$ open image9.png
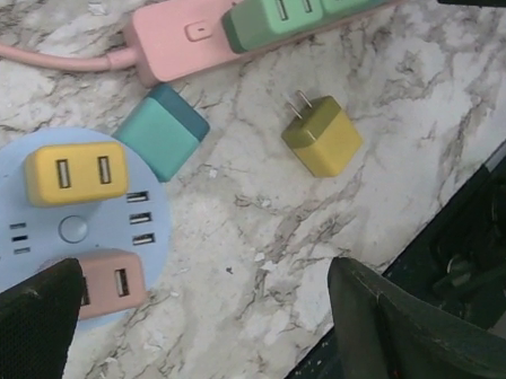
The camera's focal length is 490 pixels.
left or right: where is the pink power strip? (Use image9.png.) left
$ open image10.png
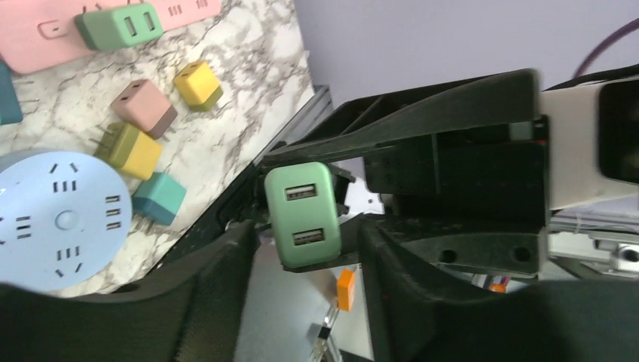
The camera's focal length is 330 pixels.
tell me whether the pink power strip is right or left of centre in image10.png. left
